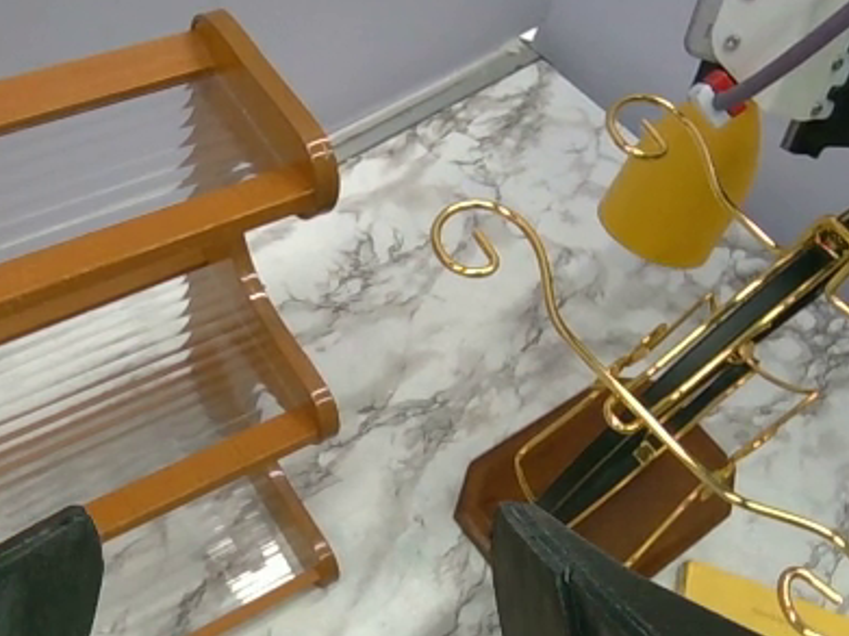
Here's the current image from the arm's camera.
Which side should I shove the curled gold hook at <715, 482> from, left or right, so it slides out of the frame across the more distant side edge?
Right
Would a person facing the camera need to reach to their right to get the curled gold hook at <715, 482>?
No
